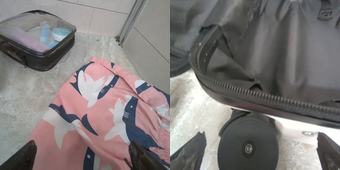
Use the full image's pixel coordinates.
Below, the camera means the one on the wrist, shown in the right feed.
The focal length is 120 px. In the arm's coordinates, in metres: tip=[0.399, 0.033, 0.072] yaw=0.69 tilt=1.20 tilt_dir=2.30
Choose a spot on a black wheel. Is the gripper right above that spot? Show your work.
Black wheel: at (249, 147)
Where the gripper would land: (261, 144)
Gap right in the picture ~ -0.011 m
Gap up in the picture ~ -0.001 m
Picture right, in the arm's axes = (cos(yaw), sin(yaw)) = (cos(0.69), sin(0.69)) = (0.771, 0.637)
Picture up, in the arm's axes = (-sin(yaw), cos(yaw)) = (-0.637, 0.771)
Move = gap right * picture right + gap up * picture up = -0.011 * (0.771, 0.637) + (-0.001) * (-0.637, 0.771) = (-0.008, -0.008) m
Target = tip + move = (0.399, 0.033) + (-0.008, -0.008) = (0.391, 0.025) m
Length of the move = sqrt((-0.008)**2 + (-0.008)**2) = 0.011 m
Lined up (within 0.02 m)? 0.011 < 0.02, so yes
